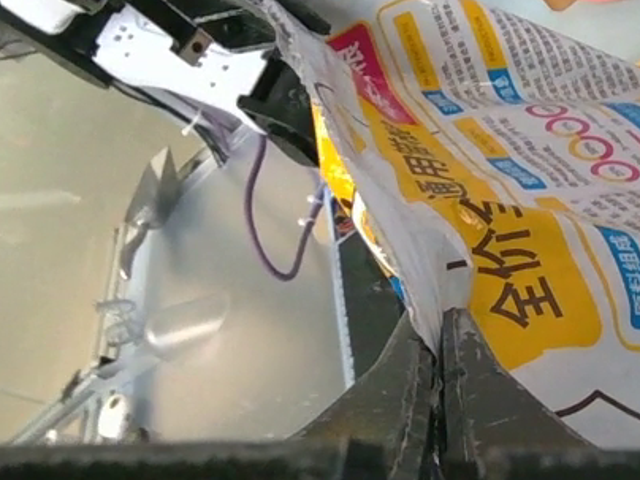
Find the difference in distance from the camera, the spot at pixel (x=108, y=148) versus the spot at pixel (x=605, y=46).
roughly 78.4 cm
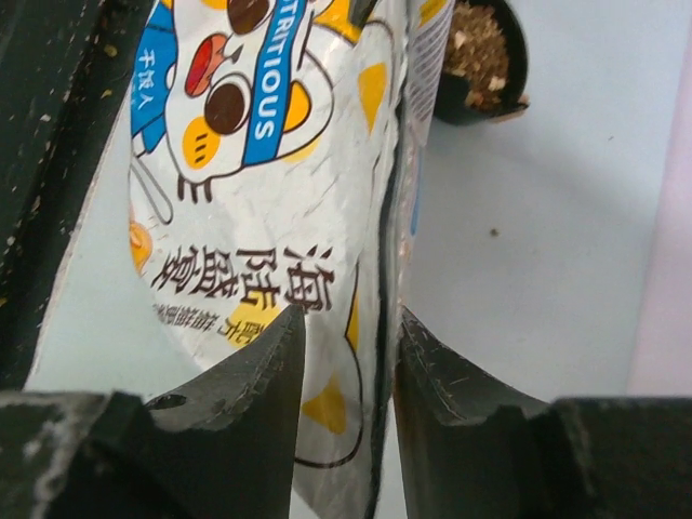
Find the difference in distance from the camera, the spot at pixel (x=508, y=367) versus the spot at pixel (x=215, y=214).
roughly 33.3 cm
